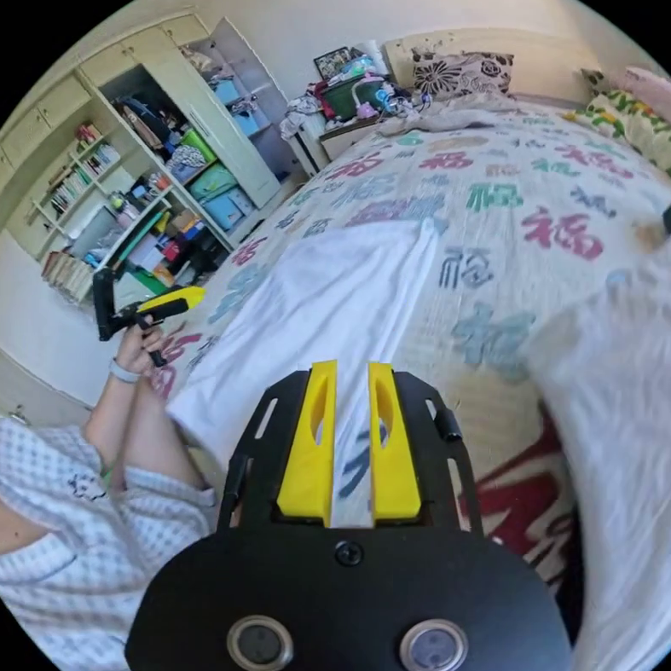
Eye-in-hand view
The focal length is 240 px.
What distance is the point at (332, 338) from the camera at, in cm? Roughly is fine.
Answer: Depth: 31 cm.
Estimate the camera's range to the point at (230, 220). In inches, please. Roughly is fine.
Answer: I'd say 90 in.
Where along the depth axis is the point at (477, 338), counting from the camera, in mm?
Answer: Looks like 213 mm.
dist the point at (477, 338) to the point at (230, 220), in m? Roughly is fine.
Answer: The distance is about 2.73 m.
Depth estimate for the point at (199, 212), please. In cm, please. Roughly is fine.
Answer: I'd estimate 190 cm.
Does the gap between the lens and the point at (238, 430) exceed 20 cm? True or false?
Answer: True.
